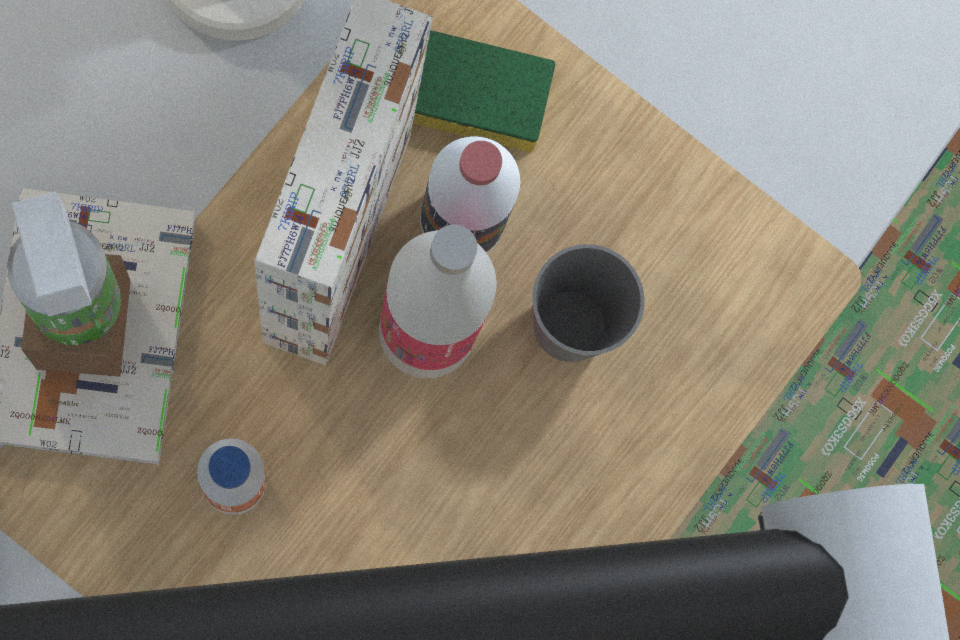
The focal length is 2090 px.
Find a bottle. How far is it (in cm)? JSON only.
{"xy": [232, 476], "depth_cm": 150.9}
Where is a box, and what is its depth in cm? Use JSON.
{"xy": [340, 178], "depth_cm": 135.7}
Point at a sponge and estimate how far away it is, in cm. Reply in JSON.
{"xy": [483, 91], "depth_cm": 165.3}
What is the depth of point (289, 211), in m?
1.350
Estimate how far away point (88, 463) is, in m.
1.609
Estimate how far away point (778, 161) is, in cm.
170.2
